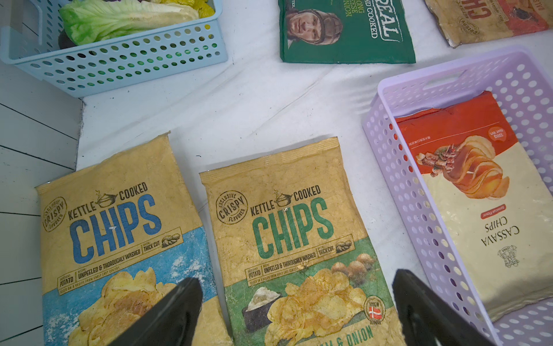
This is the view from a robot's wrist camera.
Query: 100 millimeters forward along the gripper axis — would that still leave it short of the onion CHIPS bag at [298, 239]? Yes or no?
Result: yes
Query: To grab the onion CHIPS bag at [298, 239], do I steer left or right?
Result: right
